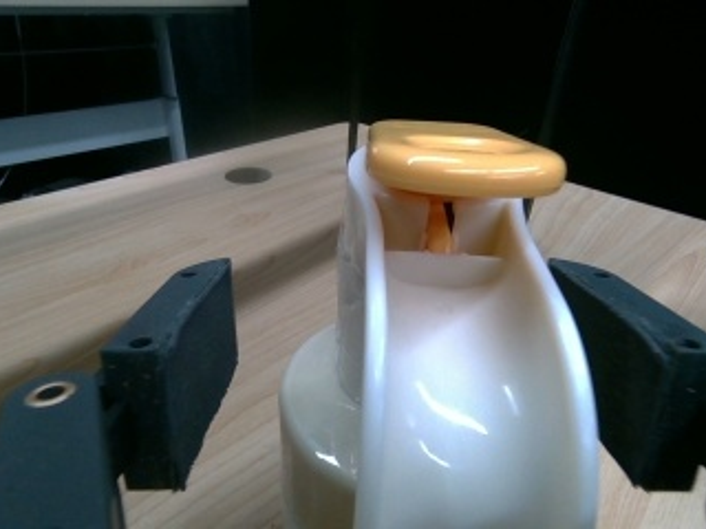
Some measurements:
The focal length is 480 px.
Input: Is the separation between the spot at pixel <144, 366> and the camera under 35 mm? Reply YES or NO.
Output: NO
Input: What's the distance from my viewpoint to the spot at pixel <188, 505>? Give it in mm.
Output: ~226 mm
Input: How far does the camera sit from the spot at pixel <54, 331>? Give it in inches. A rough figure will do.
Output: ~13 in
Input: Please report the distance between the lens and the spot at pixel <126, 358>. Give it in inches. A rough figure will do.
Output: ~3 in
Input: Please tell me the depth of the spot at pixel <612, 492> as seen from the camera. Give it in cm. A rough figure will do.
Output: ~25 cm
